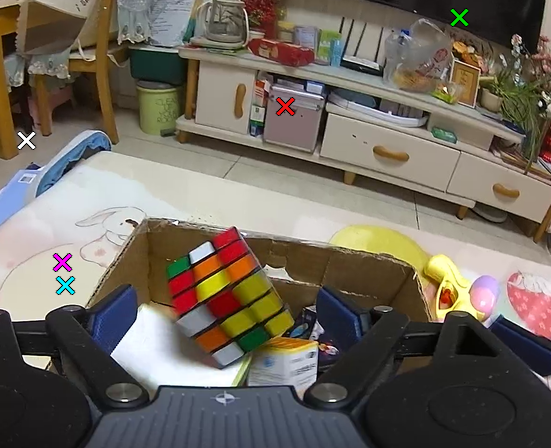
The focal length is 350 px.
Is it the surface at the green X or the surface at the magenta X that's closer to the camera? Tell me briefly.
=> The surface at the magenta X, I think.
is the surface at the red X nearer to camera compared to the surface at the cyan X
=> No.
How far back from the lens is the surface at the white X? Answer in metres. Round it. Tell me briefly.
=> Looks like 1.3 m.
